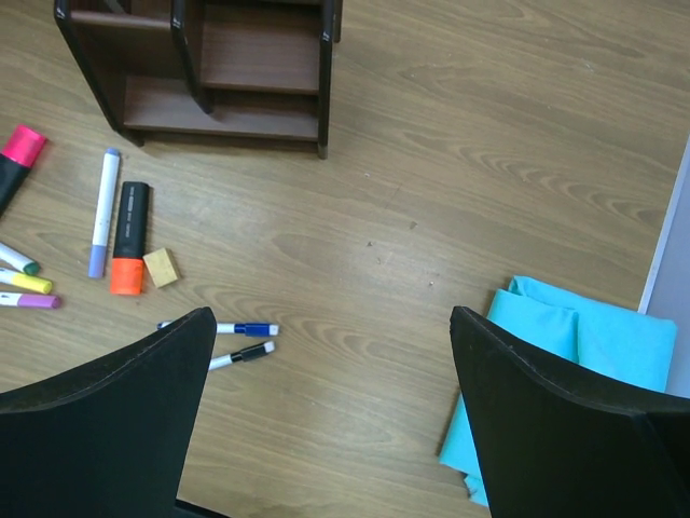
**Question:** Which of the pink-capped marker near (8, 299) or the purple-capped marker near (111, 161) has the larger y coordinate if y increases upward in the image?
**Answer:** the purple-capped marker

**Question:** To slide the tan cube near (159, 261) toward the pink-capped marker near (8, 299), which way should I push it, left or right, from the camera's view?
**Answer:** left

**Question:** For a loop over y counting up from 0 in top-left-origin pixel coordinates, which is reached first, the purple-capped marker near (111, 161) or the pink-capped marker near (8, 299)?
**Answer:** the purple-capped marker

**Question:** If the yellow-capped marker near (39, 285) is going to bump into the tan cube near (159, 261) by moving sideways, it has to move which way in the picture, left or right?
**Answer:** right

